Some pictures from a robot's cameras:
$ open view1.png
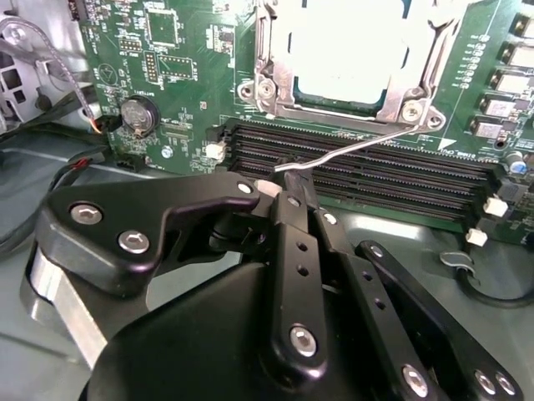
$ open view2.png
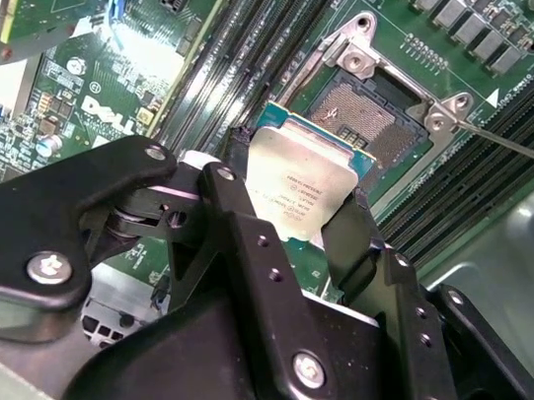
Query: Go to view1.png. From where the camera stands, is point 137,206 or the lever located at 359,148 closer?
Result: point 137,206
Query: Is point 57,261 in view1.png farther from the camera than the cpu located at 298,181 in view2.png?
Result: nope
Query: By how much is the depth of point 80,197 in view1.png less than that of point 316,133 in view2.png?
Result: 6.9 cm
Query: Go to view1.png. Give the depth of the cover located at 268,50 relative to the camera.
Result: 15.2 cm
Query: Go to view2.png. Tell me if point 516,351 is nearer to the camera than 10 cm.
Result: nope
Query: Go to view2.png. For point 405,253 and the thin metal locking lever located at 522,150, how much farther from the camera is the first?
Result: 7.9 cm
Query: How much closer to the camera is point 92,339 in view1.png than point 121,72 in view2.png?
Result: 11.0 cm
